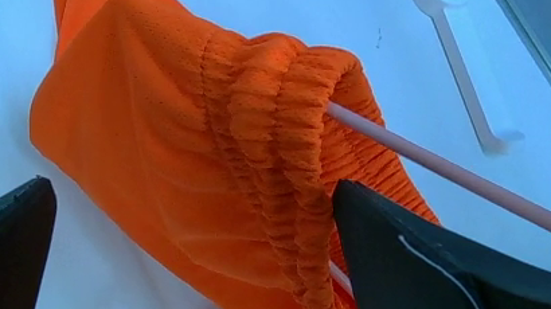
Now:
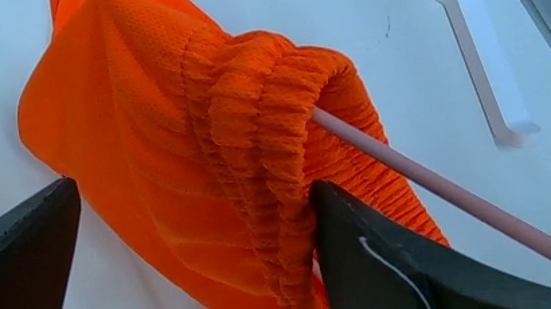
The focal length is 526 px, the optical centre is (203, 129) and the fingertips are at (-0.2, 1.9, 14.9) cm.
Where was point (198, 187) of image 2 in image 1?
[212, 182]
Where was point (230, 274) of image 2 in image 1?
[238, 267]
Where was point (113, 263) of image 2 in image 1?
[117, 262]
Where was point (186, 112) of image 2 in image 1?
[204, 109]
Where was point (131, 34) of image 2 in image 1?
[149, 37]
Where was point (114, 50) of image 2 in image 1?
[132, 53]
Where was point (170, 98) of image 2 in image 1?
[188, 97]
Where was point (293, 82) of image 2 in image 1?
[310, 79]
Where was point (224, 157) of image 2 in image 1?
[242, 151]
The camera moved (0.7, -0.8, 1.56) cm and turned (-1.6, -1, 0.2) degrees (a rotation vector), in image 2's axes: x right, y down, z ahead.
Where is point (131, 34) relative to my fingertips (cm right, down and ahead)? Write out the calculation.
In image 1: (149, 37)
Lens distortion: small
Without the rotation = (149, 37) rotated by (1.6, 1, -0.2) degrees = (158, 22)
Parallax in x = 158 - 131 = 27 px
Pixels from centre = 158 - 203 = -45 px
Depth = (focal length × move right - pixels from centre × move ahead) / parallax = (526 × 0.7 - (-45) × 1.56) / 27 = (368.2 - (-70.2)) / 27 = 438.4 / 27 = 16.2 cm
Right of the camera = (x - centre x) × depth / focal length = (131 - 203) × 16.2 / 526 = -2.2 cm
Down from the camera = (y - centre y) × depth / focal length = (34 - 129) × 16.2 / 526 = -2.9 cm
From the fingertips = (right, down, depth) - fingertips = (-2.2, -2.9, 16.2) - (-0.2, 1.9, 14.9) = (-2.0, -4.8, 1.3) cm
Would the fingertips close on that exact spot? no
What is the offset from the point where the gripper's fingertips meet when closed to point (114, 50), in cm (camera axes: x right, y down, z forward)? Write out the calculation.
In image 1: (132, 53)
Lens distortion: small
Without the rotation = (132, 53) rotated by (1.6, 1, -0.2) degrees = (141, 38)
Parallax in x = 141 - 114 = 27 px
Pixels from centre = 141 - 203 = -62 px
Depth = (focal length × move right - pixels from centre × move ahead) / parallax = (526 × 0.7 - (-62) × 1.56) / 27 = (368.2 - (-96.72)) / 27 = 464.92 / 27 = 17.2 cm
Right of the camera = (x - centre x) × depth / focal length = (114 - 203) × 17.2 / 526 = -2.9 cm
Down from the camera = (y - centre y) × depth / focal length = (50 - 129) × 17.2 / 526 = -2.6 cm
From the fingertips = (right, down, depth) - fingertips = (-2.9, -2.6, 17.2) - (-0.2, 1.9, 14.9) = (-2.7, -4.5, 2.3) cm
Would the fingertips close on that exact spot? no
